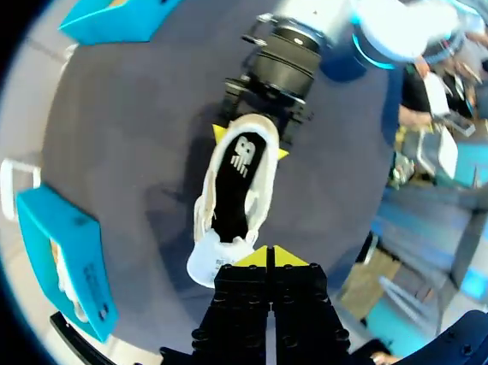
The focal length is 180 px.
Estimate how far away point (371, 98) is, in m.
0.36
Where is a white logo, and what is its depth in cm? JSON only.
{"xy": [245, 150], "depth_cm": 27.0}
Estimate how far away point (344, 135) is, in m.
0.36
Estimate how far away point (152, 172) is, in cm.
28.2
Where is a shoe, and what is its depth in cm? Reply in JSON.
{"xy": [232, 207], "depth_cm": 28.4}
